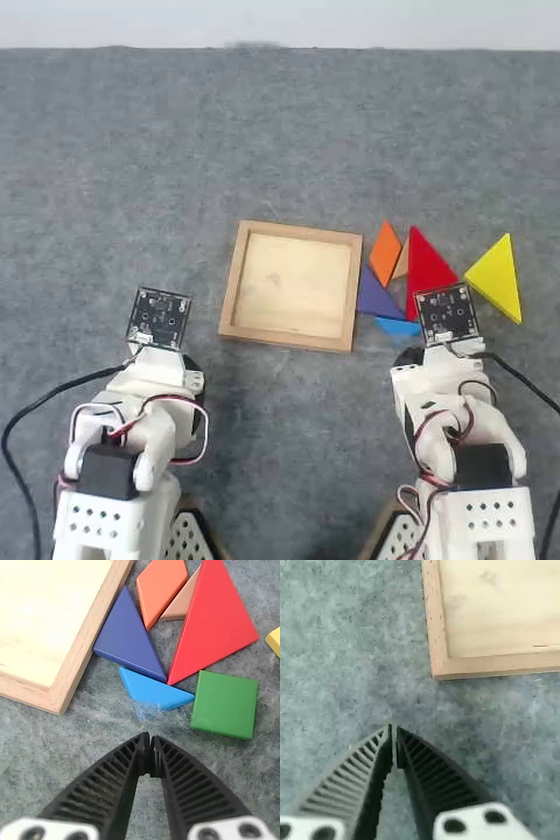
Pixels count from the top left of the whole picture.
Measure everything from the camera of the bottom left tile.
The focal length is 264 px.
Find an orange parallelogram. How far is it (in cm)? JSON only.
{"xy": [160, 587], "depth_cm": 17.0}
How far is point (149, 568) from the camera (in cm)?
17.3
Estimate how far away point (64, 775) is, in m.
0.14
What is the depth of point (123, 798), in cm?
9.0
